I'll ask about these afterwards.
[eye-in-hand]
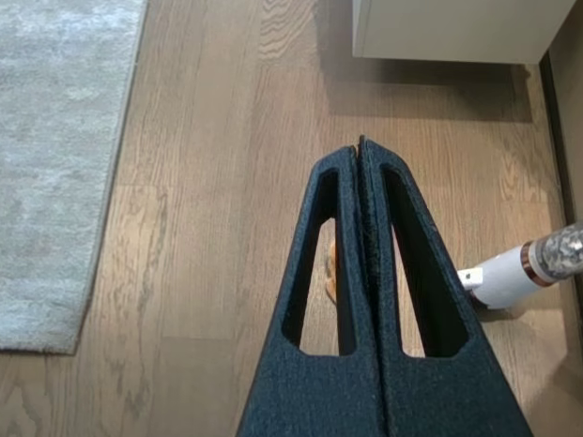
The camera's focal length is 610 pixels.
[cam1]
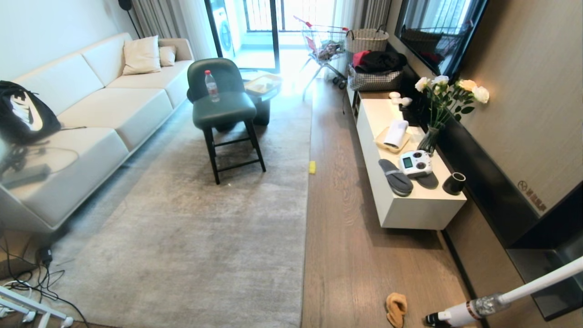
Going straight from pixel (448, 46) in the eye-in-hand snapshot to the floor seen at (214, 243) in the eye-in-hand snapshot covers 0.602 meters.
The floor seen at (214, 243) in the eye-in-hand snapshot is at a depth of 1.165 meters.
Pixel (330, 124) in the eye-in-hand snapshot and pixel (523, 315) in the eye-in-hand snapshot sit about 0.539 meters from each other.
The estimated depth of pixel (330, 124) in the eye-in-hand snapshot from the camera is 1.268 meters.
